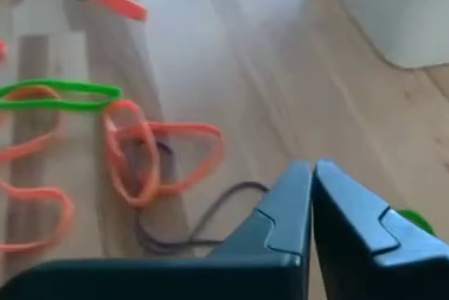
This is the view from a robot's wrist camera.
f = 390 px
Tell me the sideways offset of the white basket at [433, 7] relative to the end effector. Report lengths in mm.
Right by 102 mm.
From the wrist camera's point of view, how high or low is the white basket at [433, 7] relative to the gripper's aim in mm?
Up by 28 mm.
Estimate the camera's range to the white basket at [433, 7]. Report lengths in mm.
Roughly 280 mm.
